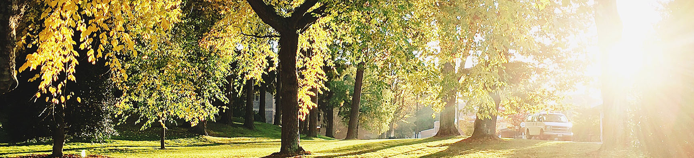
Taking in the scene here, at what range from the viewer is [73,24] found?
5.99m

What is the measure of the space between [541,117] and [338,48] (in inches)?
777

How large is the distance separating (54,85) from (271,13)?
17.6 feet

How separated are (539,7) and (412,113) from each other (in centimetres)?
5449

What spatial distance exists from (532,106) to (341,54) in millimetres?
13826

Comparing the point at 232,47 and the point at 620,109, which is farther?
the point at 232,47

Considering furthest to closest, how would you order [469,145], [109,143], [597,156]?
[109,143], [469,145], [597,156]

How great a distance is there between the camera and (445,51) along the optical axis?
10071mm

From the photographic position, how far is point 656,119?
23.3 feet

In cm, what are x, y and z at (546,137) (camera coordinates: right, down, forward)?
(1050, 309, 2673)

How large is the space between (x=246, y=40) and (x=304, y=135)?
1966 cm

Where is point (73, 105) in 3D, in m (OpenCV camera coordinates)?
(-6.75, 0.64, 12.85)

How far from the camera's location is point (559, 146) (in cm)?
1566

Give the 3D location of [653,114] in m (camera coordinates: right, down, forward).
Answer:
(4.34, 0.51, 7.13)

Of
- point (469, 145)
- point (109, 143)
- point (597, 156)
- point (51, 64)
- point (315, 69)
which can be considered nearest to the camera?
point (51, 64)

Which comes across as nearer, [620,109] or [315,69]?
[620,109]

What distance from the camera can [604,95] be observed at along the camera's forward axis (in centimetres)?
1256

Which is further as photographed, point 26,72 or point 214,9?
point 214,9

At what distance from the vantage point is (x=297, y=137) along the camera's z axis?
13.8m

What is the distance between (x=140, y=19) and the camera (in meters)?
9.29

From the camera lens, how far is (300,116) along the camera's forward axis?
14.6m

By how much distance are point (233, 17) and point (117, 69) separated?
361 cm

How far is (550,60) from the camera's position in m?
20.6
